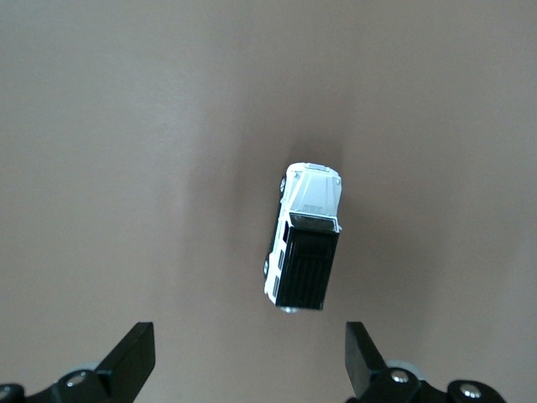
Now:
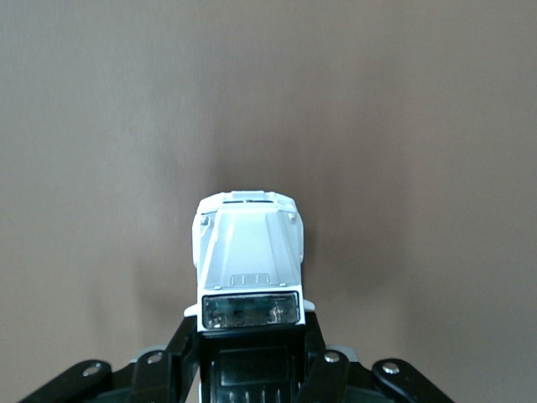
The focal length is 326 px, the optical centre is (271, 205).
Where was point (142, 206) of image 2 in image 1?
[249, 269]
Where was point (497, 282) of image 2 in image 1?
[421, 330]
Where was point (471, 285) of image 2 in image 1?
[408, 329]
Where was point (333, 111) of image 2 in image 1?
[354, 234]
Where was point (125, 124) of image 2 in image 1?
[249, 228]
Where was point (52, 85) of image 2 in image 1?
[217, 205]
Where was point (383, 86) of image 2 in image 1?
[381, 224]
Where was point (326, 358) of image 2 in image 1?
on the gripper
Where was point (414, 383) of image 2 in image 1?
on the gripper
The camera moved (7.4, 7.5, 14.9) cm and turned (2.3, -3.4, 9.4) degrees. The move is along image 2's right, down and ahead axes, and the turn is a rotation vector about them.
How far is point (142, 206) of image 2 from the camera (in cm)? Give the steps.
In image 1: (249, 269)
Lens distortion: small
Without the rotation = (249, 269) rotated by (-2.3, 3.4, -9.4) degrees = (280, 284)
Shift in x = 280 - 142 = 138 px
Pixels from centre = 280 - 271 = 9 px
Depth = (focal length · move right - pixels from centre · move ahead) / shift = (326 · 7.4 - 9 · 14.9) / 138 = (2412.4 - 134.1) / 138 = 2278.3 / 138 = 16.5 cm
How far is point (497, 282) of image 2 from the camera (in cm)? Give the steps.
In image 1: (421, 330)
Lens distortion: small
Without the rotation = (421, 330) rotated by (-2.3, 3.4, -9.4) degrees = (468, 320)
Shift in y = 320 - 282 = 38 px
Pixels from centre = 320 - 205 = 115 px
Depth = (focal length · move down - pixels from centre · move ahead) / shift = (326 · 7.5 - 115 · 14.9) / 38 = (2445 - 1713.5) / 38 = 731.5 / 38 = 19.2 cm
